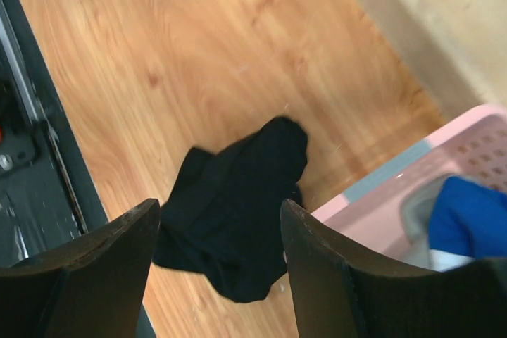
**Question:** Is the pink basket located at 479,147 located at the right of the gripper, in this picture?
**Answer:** yes

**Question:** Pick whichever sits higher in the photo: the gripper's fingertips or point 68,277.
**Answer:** the gripper's fingertips

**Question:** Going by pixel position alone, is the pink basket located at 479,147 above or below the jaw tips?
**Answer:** above

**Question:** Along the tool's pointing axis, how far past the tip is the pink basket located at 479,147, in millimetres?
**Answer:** 106mm

